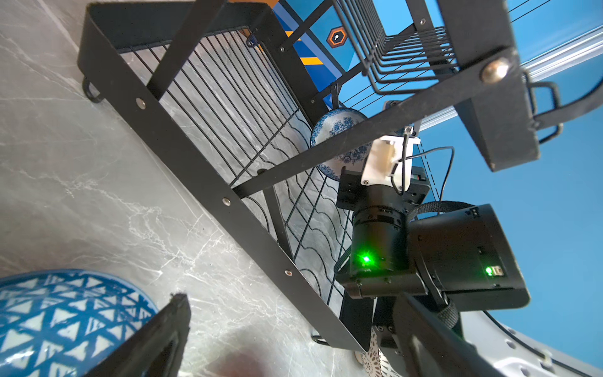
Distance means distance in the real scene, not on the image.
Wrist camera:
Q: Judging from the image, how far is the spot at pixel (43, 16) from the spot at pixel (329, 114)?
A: 340 mm
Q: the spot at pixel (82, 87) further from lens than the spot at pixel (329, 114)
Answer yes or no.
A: No
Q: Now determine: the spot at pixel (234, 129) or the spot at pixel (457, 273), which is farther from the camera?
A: The spot at pixel (234, 129)
